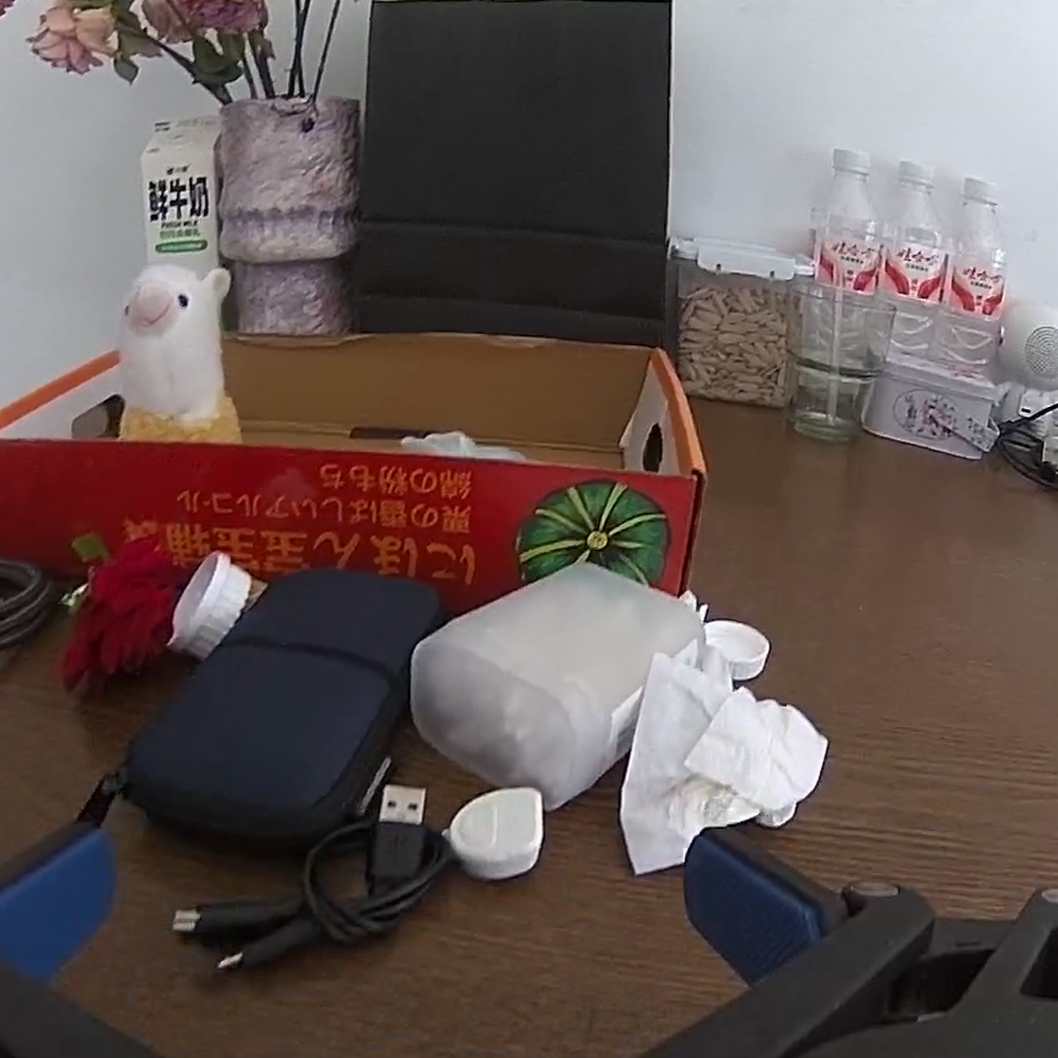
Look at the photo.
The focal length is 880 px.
Towing the small white charger puck at (495, 835) and the white alpaca plush at (177, 357) away from the lens together, is the white alpaca plush at (177, 357) the trailing one?
Answer: No.
If a second camera were placed far out along the first camera's view direction, facing back at it, which object would it see as closer, the small white charger puck at (495, 835) or the white alpaca plush at (177, 357)?
Answer: The white alpaca plush.
Tap the small white charger puck at (495, 835) on its right side, camera view. Does the small white charger puck at (495, 835) end up farther or closer, relative to the white alpaca plush at (177, 357)?
Answer: Closer.
In this frame rotated by 180 degrees, is the navy zip pouch at (295, 700) to the left or right of the frosted plastic packet at (549, 676)?
Answer: Right.
Which side of the white alpaca plush at (177, 357), left or right in the image, would need padding to protect it from a sideways knock against the frosted plastic packet at (549, 676)?
Answer: Right.
If this photo were rotated 180 degrees, would the navy zip pouch at (295, 700) end up to the right or left of the small white charger puck at (495, 835)?
Answer: Right.
